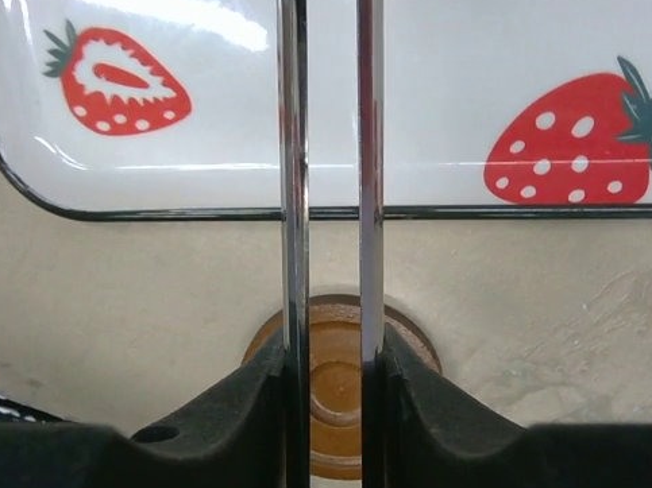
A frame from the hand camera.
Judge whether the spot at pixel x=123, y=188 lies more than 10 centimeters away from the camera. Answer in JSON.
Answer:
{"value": true}
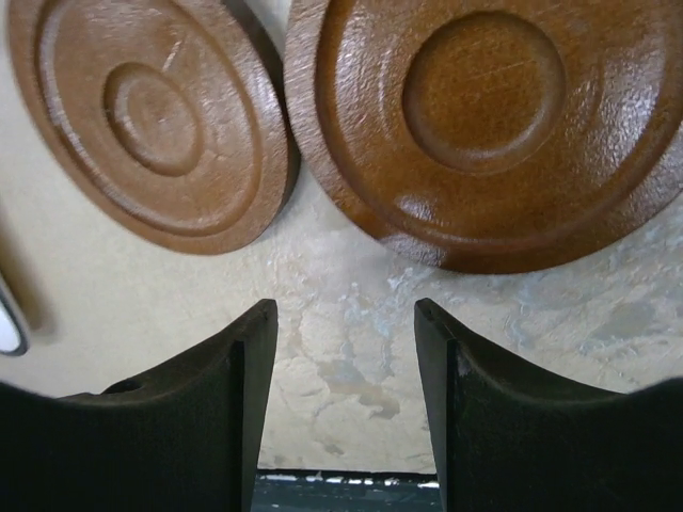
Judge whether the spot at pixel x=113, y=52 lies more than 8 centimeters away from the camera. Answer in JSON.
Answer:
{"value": true}
